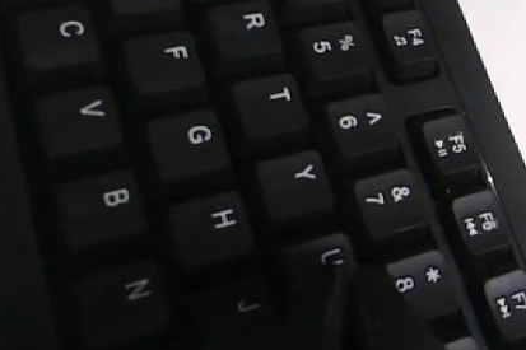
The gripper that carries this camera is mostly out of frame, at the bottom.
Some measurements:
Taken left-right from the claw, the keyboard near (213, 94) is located 2.9 centimetres to the left.
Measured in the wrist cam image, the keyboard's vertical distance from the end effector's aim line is 4.1 centimetres up.
